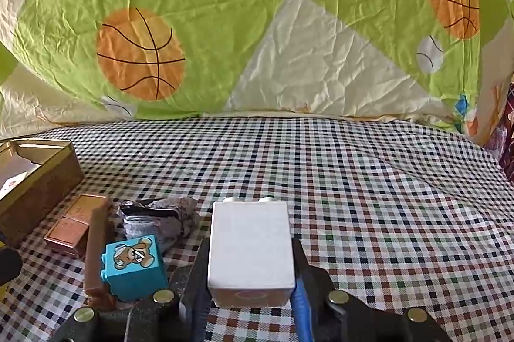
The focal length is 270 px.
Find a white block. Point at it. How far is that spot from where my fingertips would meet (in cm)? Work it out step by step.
Where the fingertips would meet: at (250, 250), depth: about 12.9 cm
White block: at (251, 251), depth: about 9.6 cm
Ahead = object depth - fingertip depth = 9.6 - 12.9 = -3.3 cm
Right of the fingertips: about 0.0 cm
Down from the fingertips: about -0.9 cm
Straight-line distance = sqrt(ahead^2 + right^2 + down^2) = sqrt((-3.3)^2 + 0.0^2 + (-0.9)^2) = 3.4 cm
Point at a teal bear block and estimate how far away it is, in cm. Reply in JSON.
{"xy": [134, 266], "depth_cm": 15.4}
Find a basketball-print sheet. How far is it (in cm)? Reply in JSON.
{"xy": [201, 8], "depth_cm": 33.0}
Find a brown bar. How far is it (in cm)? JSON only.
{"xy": [96, 251], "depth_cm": 17.2}
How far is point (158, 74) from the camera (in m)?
0.38
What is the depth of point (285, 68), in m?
0.38
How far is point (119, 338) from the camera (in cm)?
6.3
